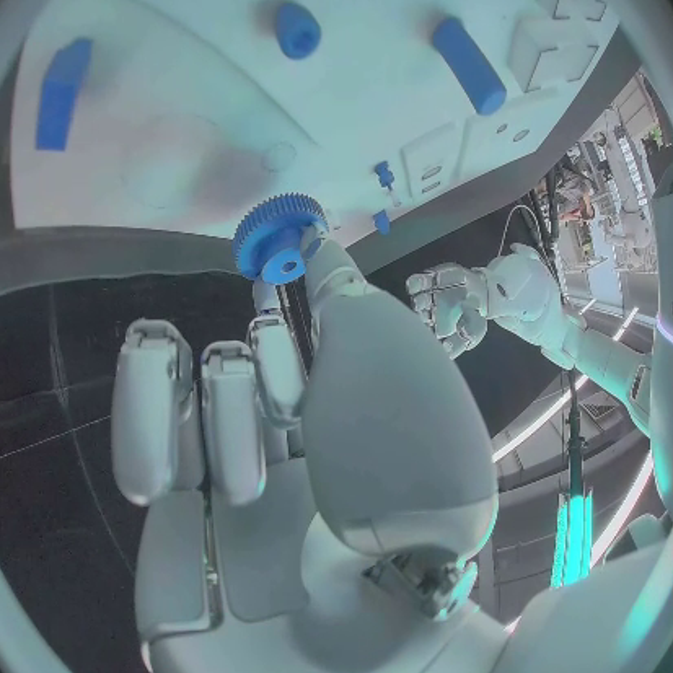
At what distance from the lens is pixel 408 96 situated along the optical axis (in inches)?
4.02

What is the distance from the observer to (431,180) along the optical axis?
216mm

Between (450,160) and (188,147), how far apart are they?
237 mm

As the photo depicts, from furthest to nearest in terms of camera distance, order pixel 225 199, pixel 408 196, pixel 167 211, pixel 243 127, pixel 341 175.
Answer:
pixel 408 196 > pixel 341 175 > pixel 225 199 > pixel 167 211 > pixel 243 127

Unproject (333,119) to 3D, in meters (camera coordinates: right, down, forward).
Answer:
(-0.001, -0.097, 0.100)

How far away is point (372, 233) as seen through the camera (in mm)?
364

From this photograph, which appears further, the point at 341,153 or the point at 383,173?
the point at 383,173

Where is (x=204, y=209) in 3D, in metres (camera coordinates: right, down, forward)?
(-0.094, -0.073, 0.129)

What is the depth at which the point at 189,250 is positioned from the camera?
0.166 meters

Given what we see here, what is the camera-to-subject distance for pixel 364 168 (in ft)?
0.559

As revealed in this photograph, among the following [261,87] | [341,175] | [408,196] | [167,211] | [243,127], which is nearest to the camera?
[261,87]

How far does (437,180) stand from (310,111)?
0.199m

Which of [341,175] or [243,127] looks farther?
[341,175]

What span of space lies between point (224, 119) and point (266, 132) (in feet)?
0.087

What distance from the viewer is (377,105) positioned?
4.05 inches

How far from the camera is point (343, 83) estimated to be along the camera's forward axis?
2.99 inches

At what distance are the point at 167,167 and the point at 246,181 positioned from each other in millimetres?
56

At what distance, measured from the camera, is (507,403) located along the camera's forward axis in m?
1.165

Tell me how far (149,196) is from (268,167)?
78 mm

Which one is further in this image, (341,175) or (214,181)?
(341,175)

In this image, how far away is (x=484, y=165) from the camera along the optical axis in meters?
0.219

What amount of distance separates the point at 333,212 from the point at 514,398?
5.131 ft

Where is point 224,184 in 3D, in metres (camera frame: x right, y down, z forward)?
(-0.073, -0.080, 0.119)
